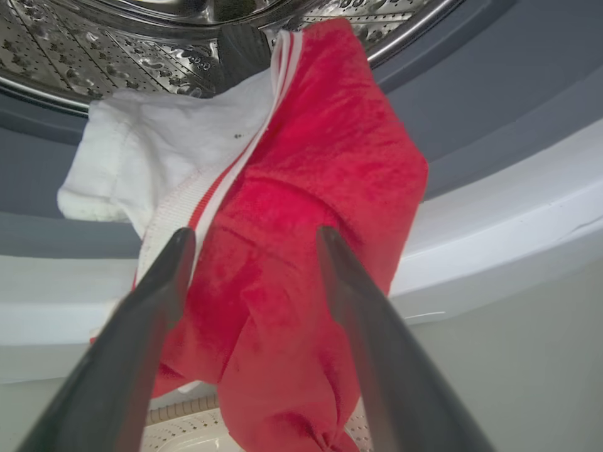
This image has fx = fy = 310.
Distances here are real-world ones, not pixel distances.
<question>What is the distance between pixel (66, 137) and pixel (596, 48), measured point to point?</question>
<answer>0.234 meters</answer>
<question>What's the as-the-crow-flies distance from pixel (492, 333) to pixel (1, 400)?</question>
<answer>0.693 meters</answer>
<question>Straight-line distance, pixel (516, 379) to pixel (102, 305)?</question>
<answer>0.547 meters</answer>
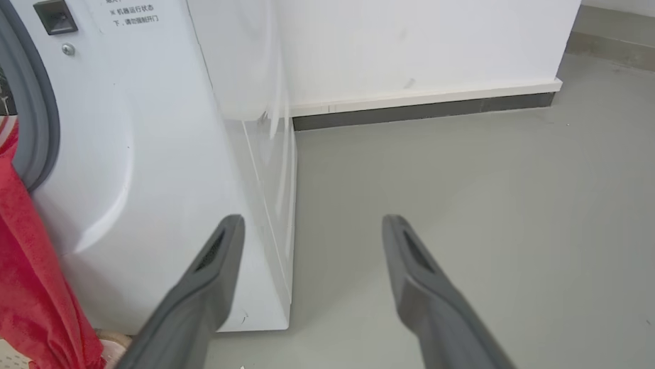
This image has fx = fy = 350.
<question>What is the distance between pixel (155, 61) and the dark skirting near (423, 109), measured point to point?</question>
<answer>0.821 meters</answer>
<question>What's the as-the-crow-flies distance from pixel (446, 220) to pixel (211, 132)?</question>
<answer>0.551 meters</answer>
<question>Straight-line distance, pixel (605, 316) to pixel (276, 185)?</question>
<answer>0.541 meters</answer>
